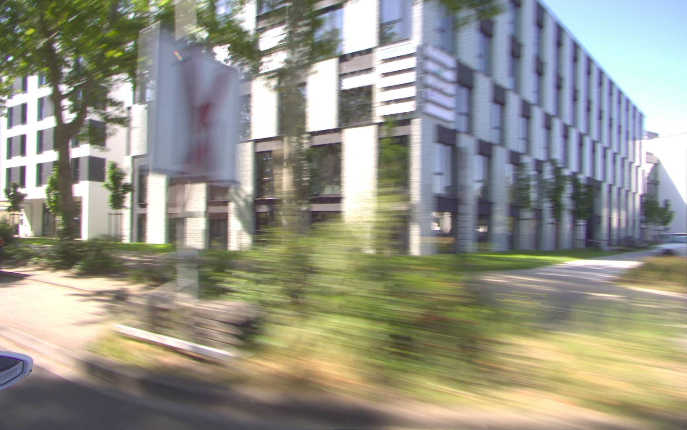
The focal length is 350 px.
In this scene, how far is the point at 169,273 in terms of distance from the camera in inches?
302

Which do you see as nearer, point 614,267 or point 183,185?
point 183,185

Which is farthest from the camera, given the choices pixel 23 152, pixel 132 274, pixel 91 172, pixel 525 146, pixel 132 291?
pixel 23 152

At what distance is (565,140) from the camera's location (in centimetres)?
3119

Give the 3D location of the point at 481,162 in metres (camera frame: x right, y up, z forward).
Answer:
(8.35, 3.43, 21.33)

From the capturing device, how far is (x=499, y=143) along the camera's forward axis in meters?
23.4

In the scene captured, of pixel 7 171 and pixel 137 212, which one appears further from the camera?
pixel 7 171

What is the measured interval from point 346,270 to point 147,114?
9.13 ft

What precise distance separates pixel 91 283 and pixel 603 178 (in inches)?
1848

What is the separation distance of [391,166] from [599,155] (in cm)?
3446

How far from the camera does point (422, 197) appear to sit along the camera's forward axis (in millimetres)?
16999

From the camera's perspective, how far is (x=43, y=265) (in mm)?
10759

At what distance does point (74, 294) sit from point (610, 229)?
48.1 metres

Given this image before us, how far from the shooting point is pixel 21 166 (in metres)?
35.8

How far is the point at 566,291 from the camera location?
7547 millimetres

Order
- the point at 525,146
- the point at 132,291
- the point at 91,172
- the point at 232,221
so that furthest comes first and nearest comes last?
the point at 91,172 → the point at 525,146 → the point at 232,221 → the point at 132,291

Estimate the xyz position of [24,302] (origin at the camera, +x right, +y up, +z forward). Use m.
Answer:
(-5.65, -1.39, 6.23)

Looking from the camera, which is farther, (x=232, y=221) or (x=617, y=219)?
(x=617, y=219)

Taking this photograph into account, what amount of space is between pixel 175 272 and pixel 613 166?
49.7 m

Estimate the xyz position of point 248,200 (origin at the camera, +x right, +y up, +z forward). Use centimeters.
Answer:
(-590, 124, 2165)

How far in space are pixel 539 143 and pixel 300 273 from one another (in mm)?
27044

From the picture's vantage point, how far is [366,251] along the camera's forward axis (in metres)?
3.46

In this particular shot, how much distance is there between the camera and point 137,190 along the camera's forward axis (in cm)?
2692
